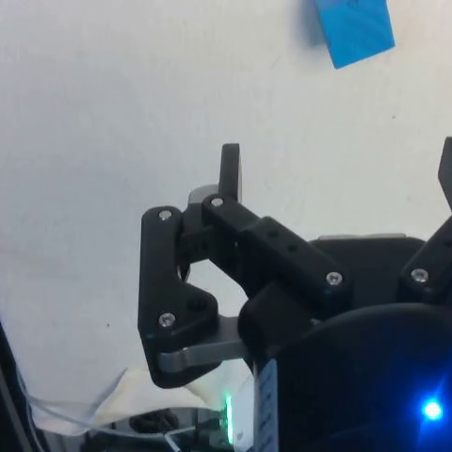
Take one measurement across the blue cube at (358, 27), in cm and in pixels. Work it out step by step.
Real size ≈ 5.0 cm
Opposite edges: (323, 35), (390, 20)
Apparent size = sqrt((390 - 323)^2 + (35 - 20)^2) = 69 px
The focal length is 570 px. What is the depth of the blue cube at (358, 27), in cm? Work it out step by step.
Depth = focal length * real size / apparent size = 570 * 5.0 / 69 = 41.3 cm
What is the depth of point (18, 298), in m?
0.665
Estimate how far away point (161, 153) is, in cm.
55.1
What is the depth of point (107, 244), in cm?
62.1
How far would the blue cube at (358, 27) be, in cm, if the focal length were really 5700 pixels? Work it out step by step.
Depth = focal length * real size / apparent size = 5700 * 5.0 / 69 = 413.0 cm
